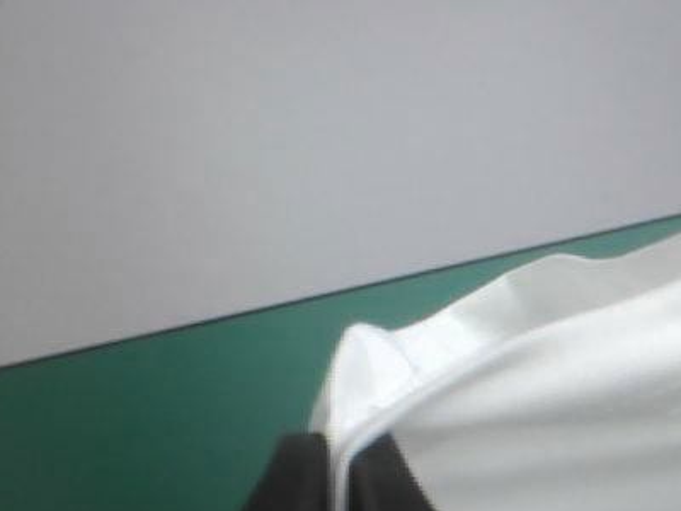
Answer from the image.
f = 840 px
> What's the distance to the spot at pixel 12,143 from the camera position? (in mm)
431mm
> What's the distance to the spot at pixel 203,281 from the camera position? (in mm)
383mm
> What's the distance to the spot at pixel 205,80 from the camera position? (in mm)
455mm
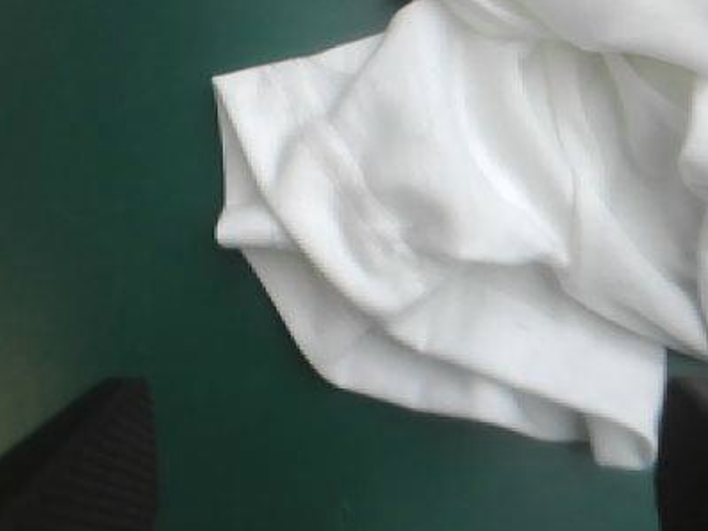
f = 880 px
> What's the distance to the T-shirt at 448,269 from the camera position? (in mm)
238mm
> What's the distance to the spot at pixel 477,328 from the camera position? (in mm)
240mm
> What's the distance to the spot at pixel 91,89 from the camera position? (in mm)
253mm
